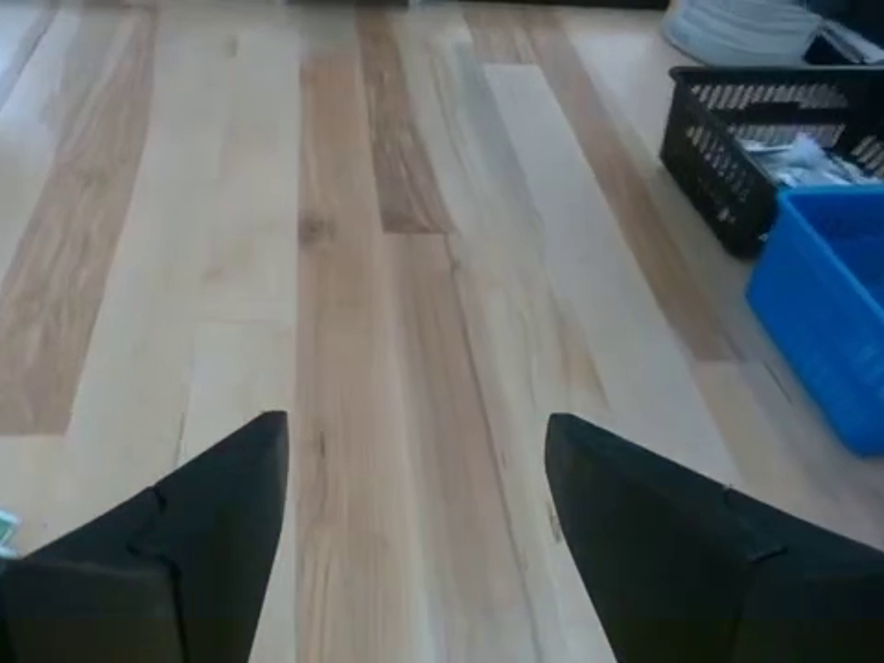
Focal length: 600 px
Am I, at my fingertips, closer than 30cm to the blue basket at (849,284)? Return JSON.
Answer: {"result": true}
